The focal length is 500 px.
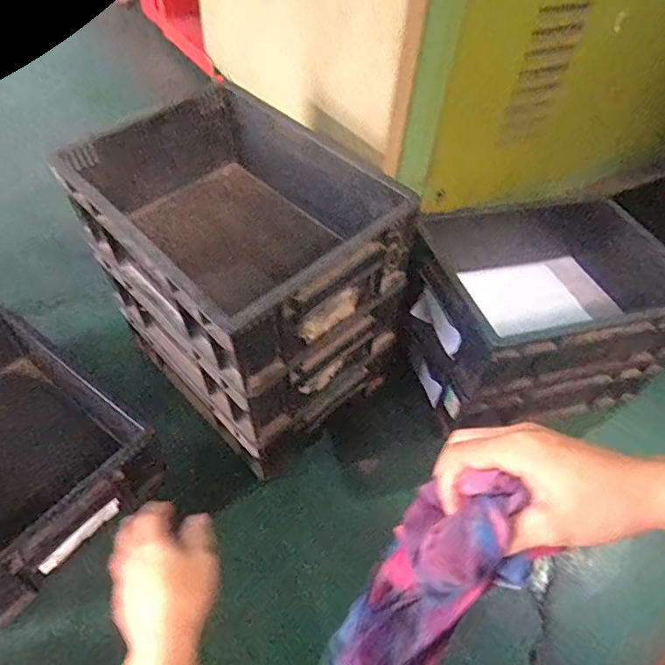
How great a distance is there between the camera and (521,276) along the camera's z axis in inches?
31.64

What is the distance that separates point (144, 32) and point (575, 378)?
173.9 cm

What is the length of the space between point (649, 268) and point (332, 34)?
55.3cm

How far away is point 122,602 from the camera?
1.219 ft

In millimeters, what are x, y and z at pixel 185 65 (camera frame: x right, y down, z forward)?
(-431, -782, 1455)

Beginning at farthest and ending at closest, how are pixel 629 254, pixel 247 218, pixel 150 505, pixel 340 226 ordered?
1. pixel 629 254
2. pixel 247 218
3. pixel 340 226
4. pixel 150 505

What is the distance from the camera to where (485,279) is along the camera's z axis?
818 mm

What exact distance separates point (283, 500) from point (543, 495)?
42.3 centimetres

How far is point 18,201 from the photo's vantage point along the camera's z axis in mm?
981

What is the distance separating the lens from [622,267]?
2.525 ft

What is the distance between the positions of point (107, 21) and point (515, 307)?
1.835m

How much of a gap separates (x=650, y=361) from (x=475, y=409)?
0.272 meters

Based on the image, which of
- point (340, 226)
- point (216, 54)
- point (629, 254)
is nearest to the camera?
point (340, 226)

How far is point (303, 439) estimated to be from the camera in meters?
0.693

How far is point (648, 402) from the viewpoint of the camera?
76.6 centimetres

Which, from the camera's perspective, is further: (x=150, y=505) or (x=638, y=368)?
(x=638, y=368)

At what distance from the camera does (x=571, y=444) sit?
0.951 ft

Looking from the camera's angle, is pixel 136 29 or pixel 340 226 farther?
pixel 136 29

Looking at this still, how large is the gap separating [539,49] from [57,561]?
81.6cm

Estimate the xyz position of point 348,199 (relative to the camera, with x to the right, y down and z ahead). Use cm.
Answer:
(1.8, -15.1, 56.5)

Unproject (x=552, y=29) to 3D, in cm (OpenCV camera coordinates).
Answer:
(25.2, -34.7, 56.8)

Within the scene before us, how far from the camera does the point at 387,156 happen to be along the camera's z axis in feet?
1.937
